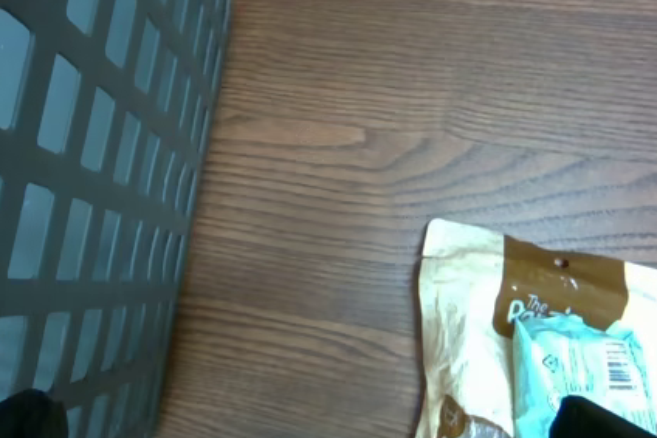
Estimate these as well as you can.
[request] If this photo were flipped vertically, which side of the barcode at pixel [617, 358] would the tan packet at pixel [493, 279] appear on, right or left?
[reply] left
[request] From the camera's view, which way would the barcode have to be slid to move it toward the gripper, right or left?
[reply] left
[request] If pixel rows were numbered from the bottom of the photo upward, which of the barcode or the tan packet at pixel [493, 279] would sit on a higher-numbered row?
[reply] the tan packet
